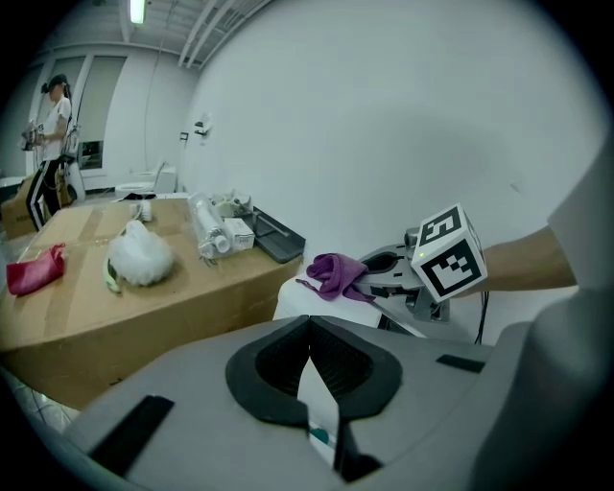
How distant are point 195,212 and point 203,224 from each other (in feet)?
0.350

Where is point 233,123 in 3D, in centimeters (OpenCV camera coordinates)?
(-41.2, -68.2, 62.2)

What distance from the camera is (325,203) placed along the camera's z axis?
38.3cm

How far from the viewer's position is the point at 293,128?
404mm

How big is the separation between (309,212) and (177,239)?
38.8cm

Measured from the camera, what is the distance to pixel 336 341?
74 millimetres

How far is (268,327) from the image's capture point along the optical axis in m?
0.086

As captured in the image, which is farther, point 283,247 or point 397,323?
point 283,247

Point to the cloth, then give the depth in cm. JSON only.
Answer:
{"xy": [336, 274], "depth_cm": 19.9}

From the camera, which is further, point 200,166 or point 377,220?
point 200,166

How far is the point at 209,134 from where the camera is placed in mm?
848

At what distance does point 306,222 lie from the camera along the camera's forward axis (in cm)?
43.1

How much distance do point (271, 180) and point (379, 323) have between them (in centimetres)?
52.1

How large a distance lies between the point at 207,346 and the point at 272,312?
0.464 m

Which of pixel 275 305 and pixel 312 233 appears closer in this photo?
pixel 312 233

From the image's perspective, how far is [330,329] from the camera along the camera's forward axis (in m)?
0.083

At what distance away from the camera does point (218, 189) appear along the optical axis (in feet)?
2.588

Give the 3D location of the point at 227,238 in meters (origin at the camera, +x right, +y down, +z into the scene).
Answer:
(-0.200, -0.015, 0.340)
